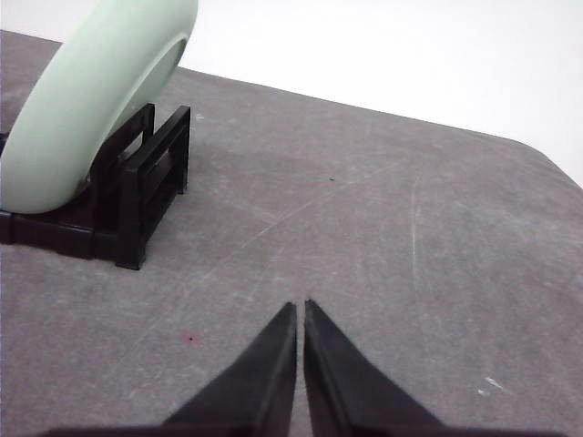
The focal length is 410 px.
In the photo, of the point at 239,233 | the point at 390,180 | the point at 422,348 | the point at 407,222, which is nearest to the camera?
the point at 422,348

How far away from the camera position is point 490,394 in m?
0.26

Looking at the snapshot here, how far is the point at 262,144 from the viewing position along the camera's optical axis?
0.50 meters

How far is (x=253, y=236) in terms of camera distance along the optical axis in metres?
0.35

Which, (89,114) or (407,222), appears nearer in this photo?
(89,114)

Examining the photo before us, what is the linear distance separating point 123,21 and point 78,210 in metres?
0.14

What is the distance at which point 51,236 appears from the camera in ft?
0.91

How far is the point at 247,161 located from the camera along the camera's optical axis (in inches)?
17.99

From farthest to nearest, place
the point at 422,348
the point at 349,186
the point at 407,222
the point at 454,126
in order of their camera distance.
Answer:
the point at 454,126 → the point at 349,186 → the point at 407,222 → the point at 422,348

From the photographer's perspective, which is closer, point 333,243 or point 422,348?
point 422,348

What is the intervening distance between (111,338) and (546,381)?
0.925ft

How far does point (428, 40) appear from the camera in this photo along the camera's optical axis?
64.9cm

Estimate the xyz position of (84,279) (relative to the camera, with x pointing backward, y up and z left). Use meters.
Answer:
(-0.270, -0.040, 0.140)

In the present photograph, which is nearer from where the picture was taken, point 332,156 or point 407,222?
point 407,222

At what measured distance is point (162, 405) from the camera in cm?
21.2

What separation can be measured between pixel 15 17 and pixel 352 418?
81.4cm

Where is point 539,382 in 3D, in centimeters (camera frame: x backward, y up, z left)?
(-27.9, -11.2, -16.2)

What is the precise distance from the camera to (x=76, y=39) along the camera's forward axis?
189 mm

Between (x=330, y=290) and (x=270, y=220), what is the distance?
0.09 metres

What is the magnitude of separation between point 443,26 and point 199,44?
381 millimetres

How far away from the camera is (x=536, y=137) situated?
723mm

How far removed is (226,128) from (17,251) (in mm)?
294

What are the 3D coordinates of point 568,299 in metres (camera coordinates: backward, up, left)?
(-0.367, -0.073, -0.239)
